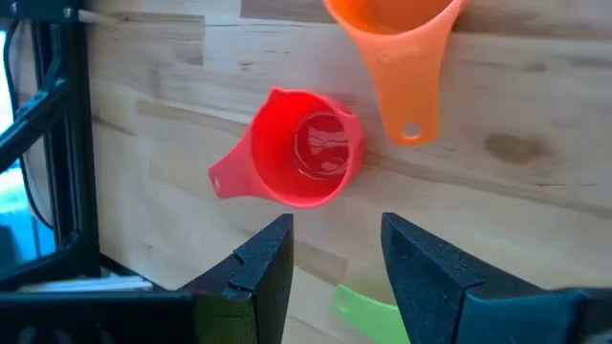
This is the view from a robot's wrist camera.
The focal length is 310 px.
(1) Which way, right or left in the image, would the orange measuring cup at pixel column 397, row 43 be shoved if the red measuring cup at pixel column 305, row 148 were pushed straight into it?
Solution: right
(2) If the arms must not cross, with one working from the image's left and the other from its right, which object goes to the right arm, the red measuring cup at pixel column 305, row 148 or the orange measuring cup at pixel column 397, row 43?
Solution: the orange measuring cup
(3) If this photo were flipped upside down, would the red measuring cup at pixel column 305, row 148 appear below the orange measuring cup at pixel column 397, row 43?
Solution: no
